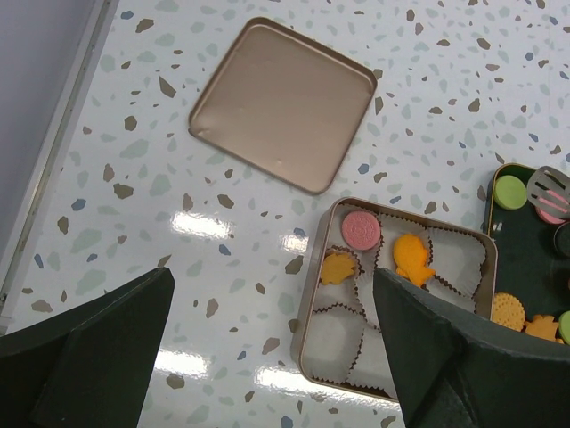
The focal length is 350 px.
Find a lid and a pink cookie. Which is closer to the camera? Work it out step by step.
Lid: pixel (283, 102), depth: about 42.9 cm
Pink cookie: pixel (361, 226), depth: about 38.0 cm
Comparison: 38.0 < 42.9
Answer: pink cookie
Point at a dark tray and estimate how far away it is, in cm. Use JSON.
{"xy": [533, 274], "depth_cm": 41.9}
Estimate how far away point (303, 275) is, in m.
0.389
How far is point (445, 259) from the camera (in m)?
0.389
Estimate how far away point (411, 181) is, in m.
0.430
